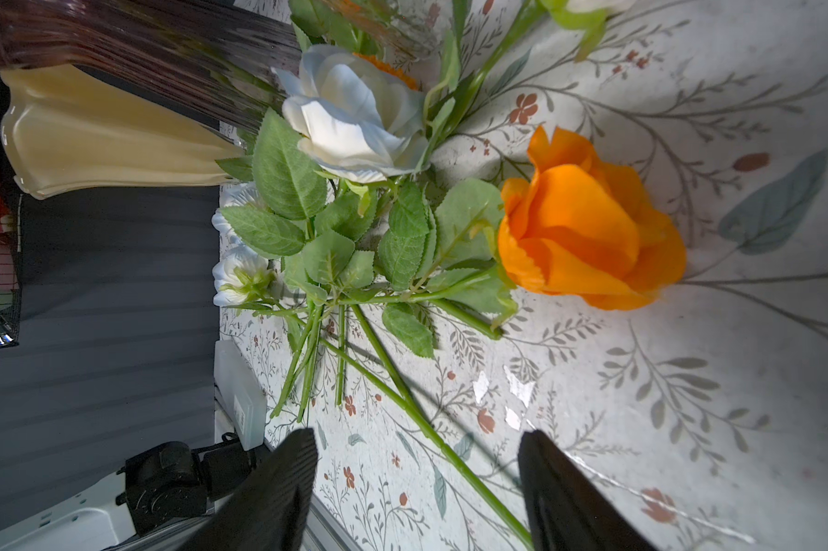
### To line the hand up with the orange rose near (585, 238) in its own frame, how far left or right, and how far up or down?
Go 5.2 centimeters right and 5.2 centimeters up.

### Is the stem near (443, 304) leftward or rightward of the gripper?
right

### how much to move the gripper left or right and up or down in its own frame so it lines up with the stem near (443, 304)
It's 1.4 centimeters right and 2.0 centimeters down.

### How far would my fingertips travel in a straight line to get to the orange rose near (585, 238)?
Around 7.9 centimeters to the orange rose near (585, 238).

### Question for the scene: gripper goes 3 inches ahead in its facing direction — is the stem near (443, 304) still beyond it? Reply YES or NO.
YES

